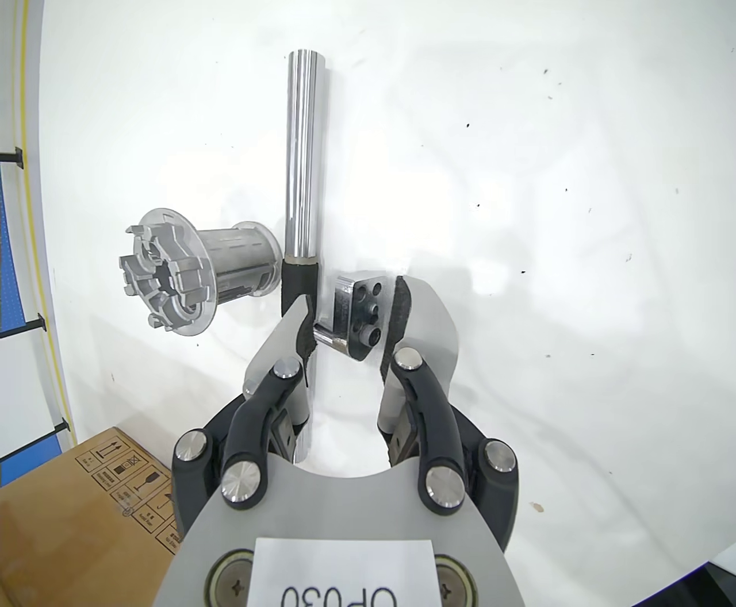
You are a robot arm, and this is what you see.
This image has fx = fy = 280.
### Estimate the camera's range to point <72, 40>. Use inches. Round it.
48 in.

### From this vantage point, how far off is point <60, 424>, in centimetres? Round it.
283 cm.

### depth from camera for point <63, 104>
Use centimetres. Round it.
139 cm.

